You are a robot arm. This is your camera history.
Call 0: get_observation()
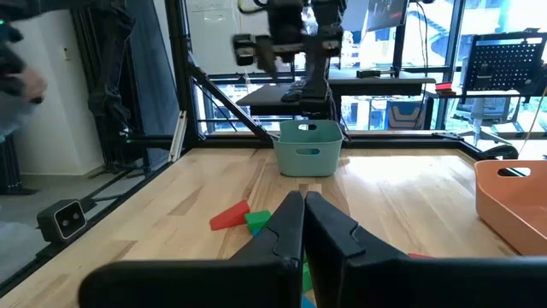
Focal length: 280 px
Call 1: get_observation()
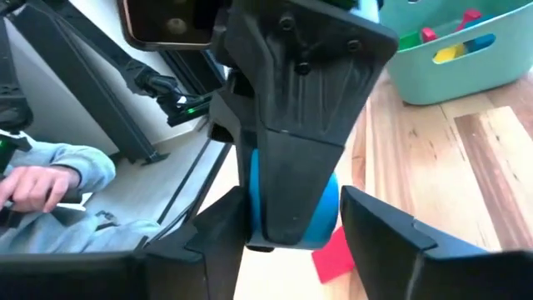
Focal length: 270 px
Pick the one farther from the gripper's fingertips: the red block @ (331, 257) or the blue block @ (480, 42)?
The blue block
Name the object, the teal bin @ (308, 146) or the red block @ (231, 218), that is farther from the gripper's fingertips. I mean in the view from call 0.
The teal bin
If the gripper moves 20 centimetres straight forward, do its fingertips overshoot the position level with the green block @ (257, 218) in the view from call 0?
No
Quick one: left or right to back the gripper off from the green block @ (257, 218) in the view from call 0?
Right
